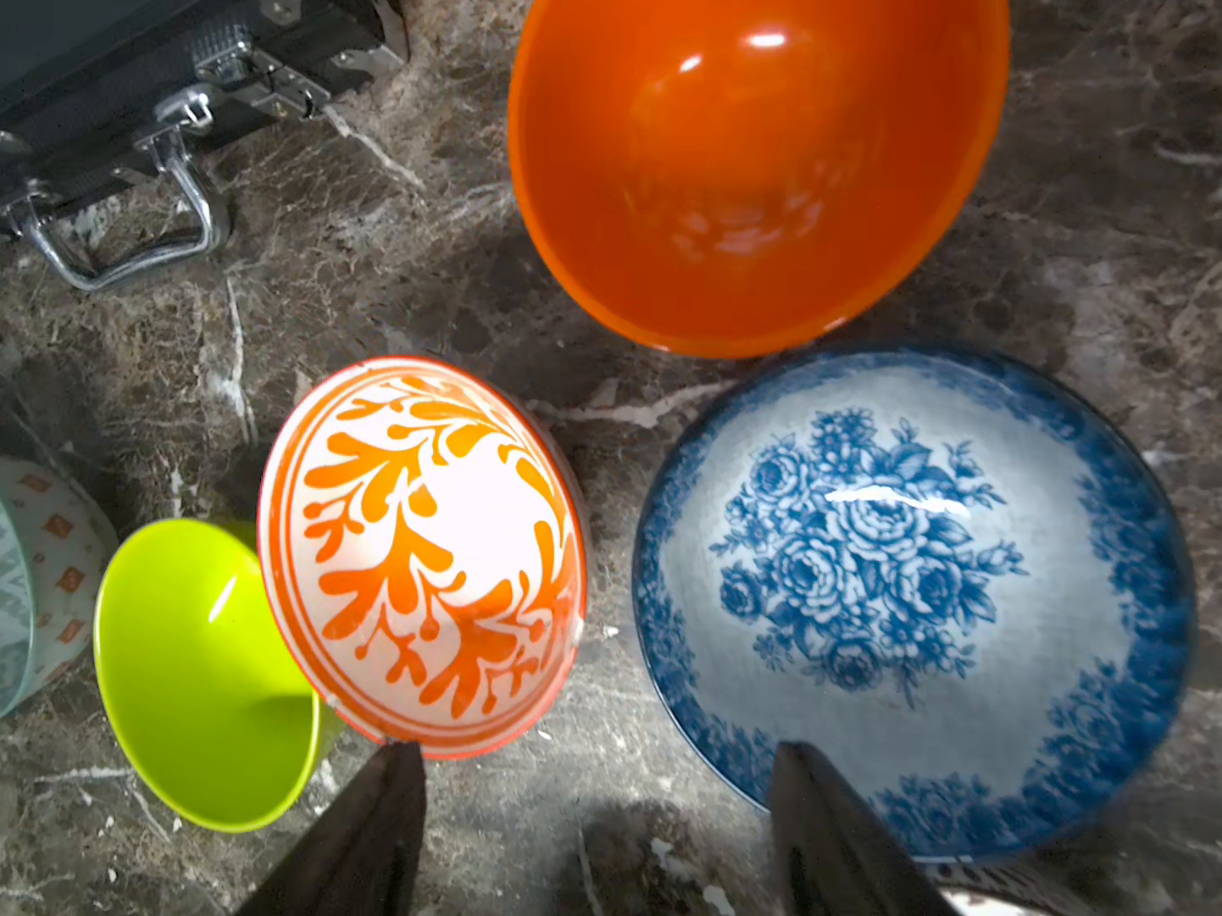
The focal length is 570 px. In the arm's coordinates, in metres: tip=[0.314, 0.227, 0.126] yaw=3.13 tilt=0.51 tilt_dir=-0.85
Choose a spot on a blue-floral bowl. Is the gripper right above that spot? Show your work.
Blue-floral bowl: pixel (911, 587)
Spot straight below the gripper: (678, 612)
Gap right in the image ~ 0.062 m
Gap up in the image ~ 0.003 m
Image right, in the arm's axes = (cos(yaw), sin(yaw)) = (cos(3.13), sin(3.13)) = (-1.000, 0.012)
Image up, in the arm's axes = (-sin(yaw), cos(yaw)) = (-0.012, -1.000)
Move = gap right * image right + gap up * image up = 0.062 * (-1.000, 0.012) + 0.003 * (-0.012, -1.000) = (-0.062, -0.002) m
Goal = tip + move = (0.314, 0.227) + (-0.062, -0.002) = (0.252, 0.225) m
Distance to move = sqrt((-0.062)**2 + (-0.002)**2) = 0.062 m
Lined up (within 0.02 m)? 0.062 >= 0.02, so no
